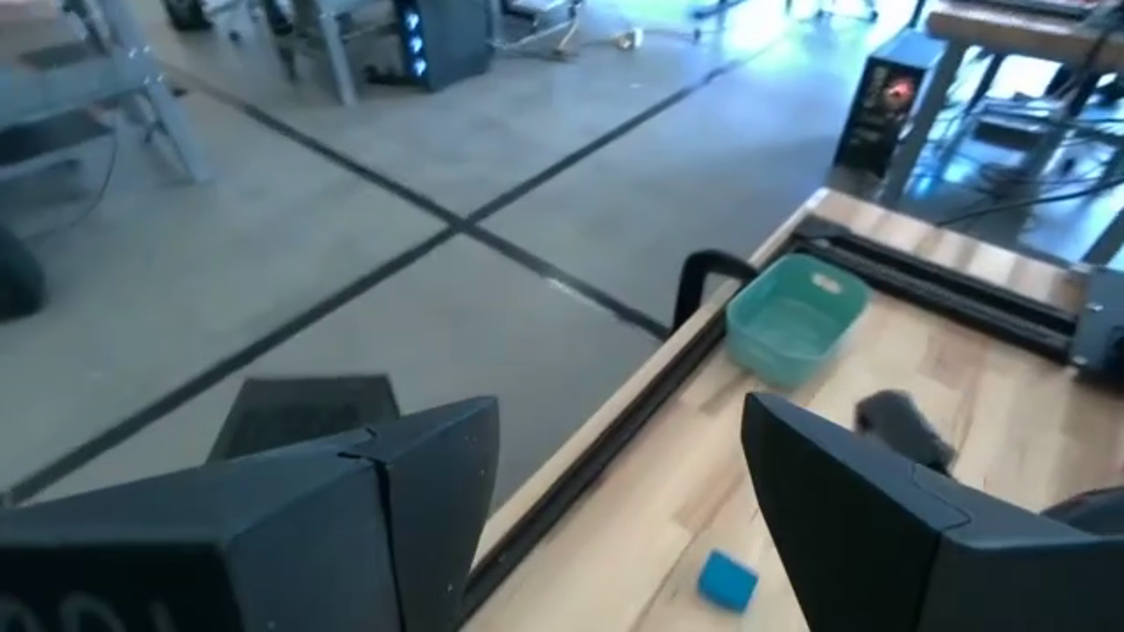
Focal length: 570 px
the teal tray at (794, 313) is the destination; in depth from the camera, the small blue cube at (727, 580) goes farther
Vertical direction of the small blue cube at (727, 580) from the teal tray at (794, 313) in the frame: down
